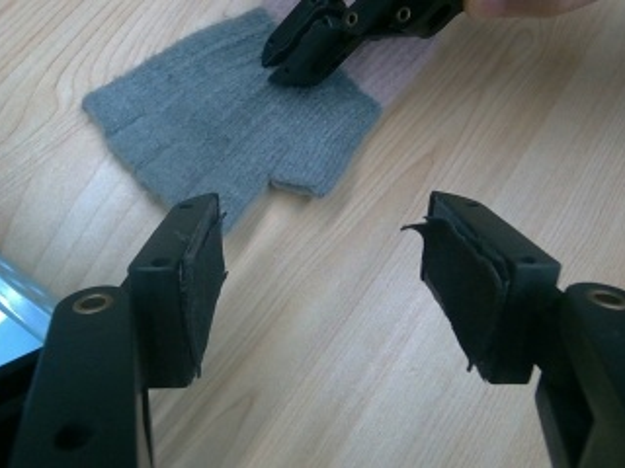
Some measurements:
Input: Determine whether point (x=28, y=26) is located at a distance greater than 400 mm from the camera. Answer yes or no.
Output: No.
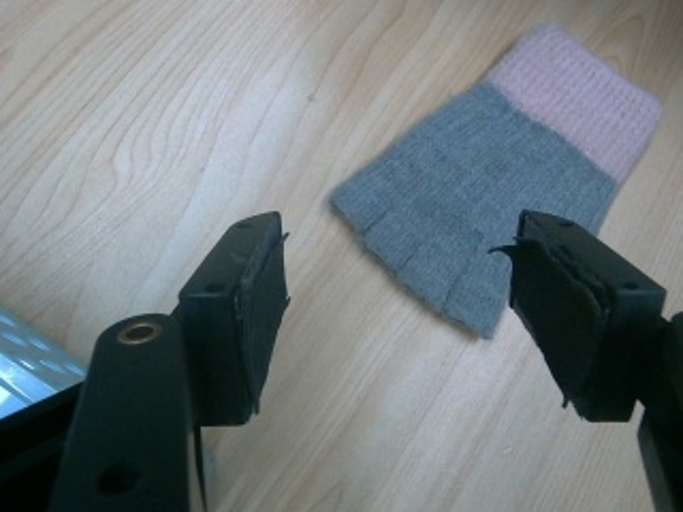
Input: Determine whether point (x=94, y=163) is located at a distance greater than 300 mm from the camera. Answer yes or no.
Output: No.
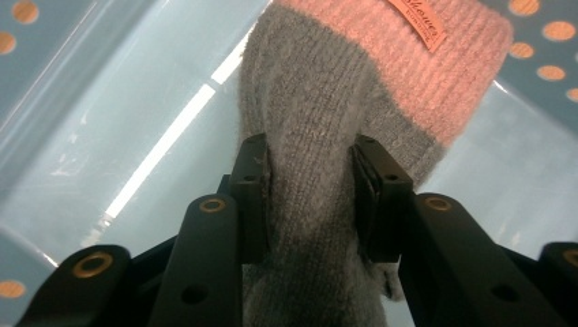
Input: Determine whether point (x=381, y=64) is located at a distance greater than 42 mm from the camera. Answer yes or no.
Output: Yes.
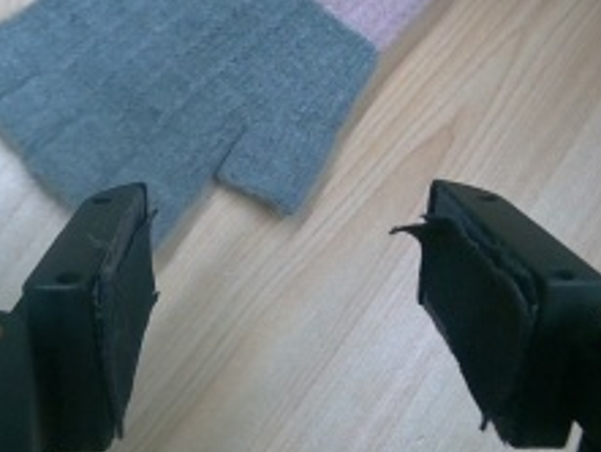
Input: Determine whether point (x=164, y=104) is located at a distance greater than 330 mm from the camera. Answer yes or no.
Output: No.
